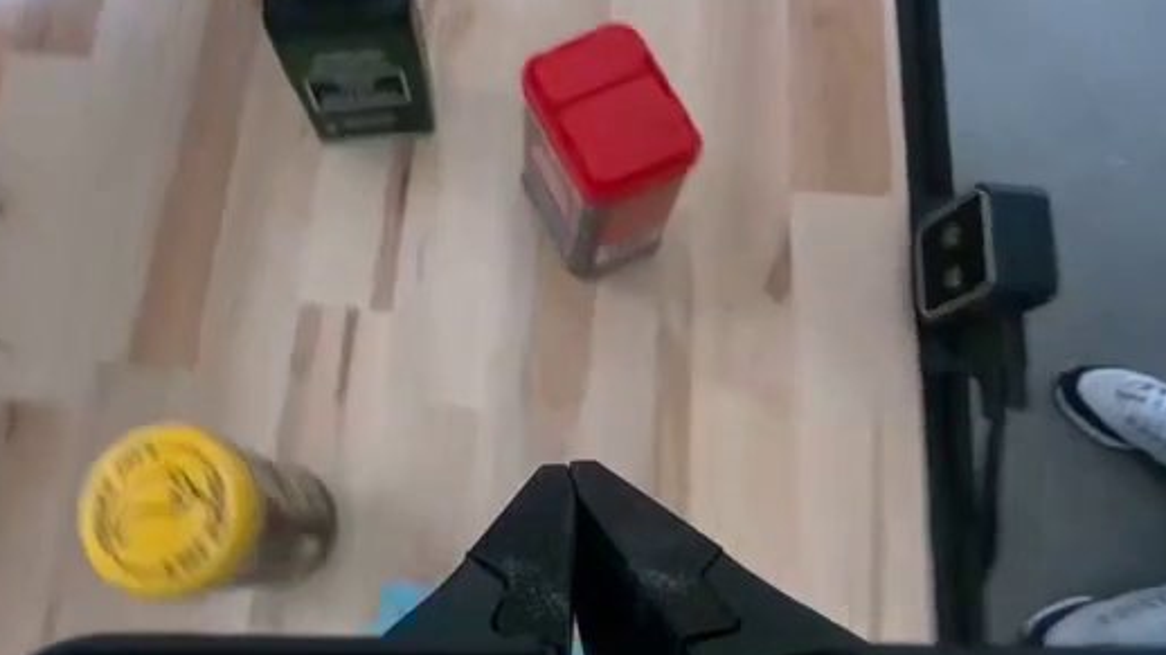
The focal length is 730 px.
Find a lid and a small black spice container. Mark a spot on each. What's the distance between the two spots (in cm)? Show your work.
Lid: at (169, 507), depth ≈ 18.9 cm
Small black spice container: at (341, 10), depth ≈ 27.7 cm
Offset in the image plane ≈ 17.5 cm
Depth offset = 27.7 - 18.9 = 8.8 cm
Distance = √(offset in the image plane² + depth offset²) = √(17.5² + 8.8²) = 19.6 cm
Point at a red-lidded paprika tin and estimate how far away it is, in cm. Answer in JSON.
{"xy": [615, 145], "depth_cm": 25.5}
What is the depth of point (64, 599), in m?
0.303
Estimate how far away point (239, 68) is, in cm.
36.5
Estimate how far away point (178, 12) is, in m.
0.375
